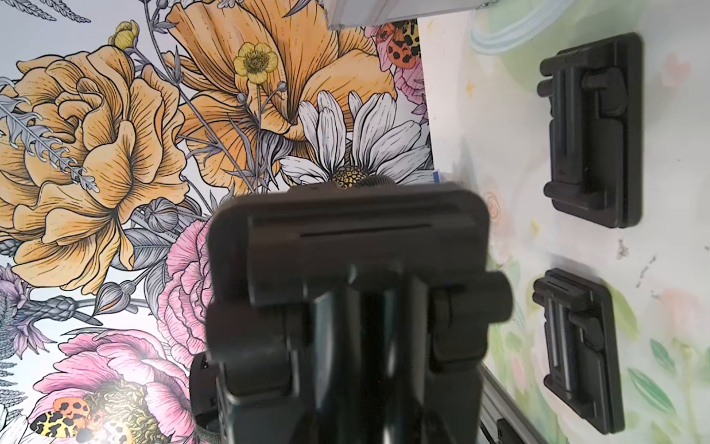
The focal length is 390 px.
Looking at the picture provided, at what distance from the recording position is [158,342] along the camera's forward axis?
66.6cm

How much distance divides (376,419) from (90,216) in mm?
665

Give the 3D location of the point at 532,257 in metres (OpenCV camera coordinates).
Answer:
(0.180, 0.033, 0.384)

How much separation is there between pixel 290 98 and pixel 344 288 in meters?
0.578

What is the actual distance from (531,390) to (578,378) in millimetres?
140

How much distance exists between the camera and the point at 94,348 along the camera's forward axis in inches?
25.71

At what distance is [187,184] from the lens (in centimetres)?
61.8

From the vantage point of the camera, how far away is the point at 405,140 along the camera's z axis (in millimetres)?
654

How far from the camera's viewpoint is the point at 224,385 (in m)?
0.090

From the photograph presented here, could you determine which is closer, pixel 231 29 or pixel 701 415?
pixel 701 415

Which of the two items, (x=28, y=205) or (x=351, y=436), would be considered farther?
(x=28, y=205)

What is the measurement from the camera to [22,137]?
57.1 cm

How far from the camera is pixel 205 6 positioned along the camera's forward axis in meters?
0.568

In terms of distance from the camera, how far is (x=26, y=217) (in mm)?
596

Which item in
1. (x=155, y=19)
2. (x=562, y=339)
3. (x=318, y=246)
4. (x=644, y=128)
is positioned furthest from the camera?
(x=155, y=19)

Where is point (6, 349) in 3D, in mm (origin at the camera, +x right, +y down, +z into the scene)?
(-548, 185, 634)

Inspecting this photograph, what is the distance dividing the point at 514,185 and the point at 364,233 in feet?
1.147

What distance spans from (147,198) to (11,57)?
0.808ft

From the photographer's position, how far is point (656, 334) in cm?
25.5

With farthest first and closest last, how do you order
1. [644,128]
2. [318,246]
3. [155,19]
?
1. [155,19]
2. [644,128]
3. [318,246]

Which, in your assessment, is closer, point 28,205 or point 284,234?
point 284,234

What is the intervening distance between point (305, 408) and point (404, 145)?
0.594m

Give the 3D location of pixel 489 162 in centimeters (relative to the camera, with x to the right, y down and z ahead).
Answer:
(15.4, -6.3, 43.3)
